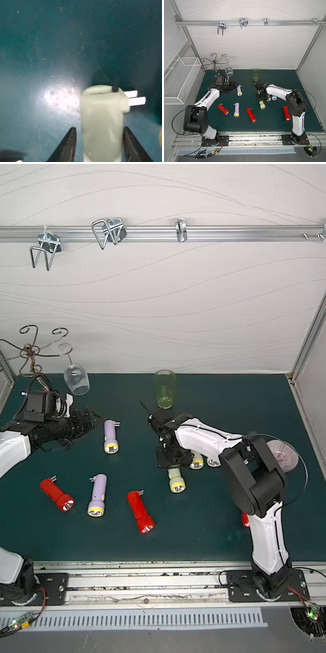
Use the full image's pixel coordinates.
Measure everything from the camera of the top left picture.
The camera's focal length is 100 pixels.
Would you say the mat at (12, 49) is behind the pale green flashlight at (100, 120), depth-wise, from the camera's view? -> yes
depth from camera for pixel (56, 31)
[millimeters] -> 93 mm
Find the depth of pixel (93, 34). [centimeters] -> 8.8 cm
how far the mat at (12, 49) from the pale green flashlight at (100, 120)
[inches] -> 4.0 in
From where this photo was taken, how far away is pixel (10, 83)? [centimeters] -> 12.0 cm
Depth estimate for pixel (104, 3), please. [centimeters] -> 7.9 cm
